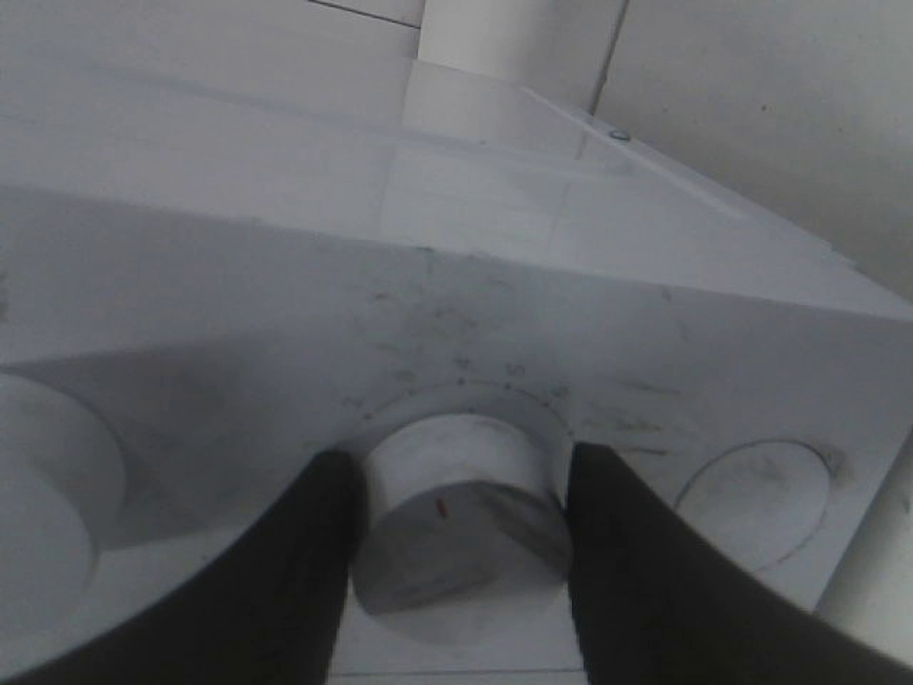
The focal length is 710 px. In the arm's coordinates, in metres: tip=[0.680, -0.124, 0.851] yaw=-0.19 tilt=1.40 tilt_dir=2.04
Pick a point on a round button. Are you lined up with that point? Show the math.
Round button: pixel (756, 493)
Spot straight below the gripper: (456, 498)
Offset right in the image ≈ -0.009 m (measured in the arm's xy plane; from this camera angle, the point appears right of the landing spot)
Offset up in the image ≈ 0.008 m
Image right, in the arm's axes = (cos(yaw), sin(yaw)) = (cos(-0.19), sin(-0.19)) = (0.982, -0.189)
Image up, in the arm's axes = (-sin(yaw), cos(yaw)) = (0.189, 0.982)
Move = offset right × image right + offset up × image up = -0.009 × (0.982, -0.189) + 0.008 × (0.189, 0.982) = (-0.007, 0.010) m
Target = tip + move = (0.680, -0.124) + (-0.007, 0.010) = (0.673, -0.114) m
Distance to move = √((-0.007)² + 0.010²) = 0.012 m
Lined up (within 0.02 m)? 0.012 < 0.02, so yes
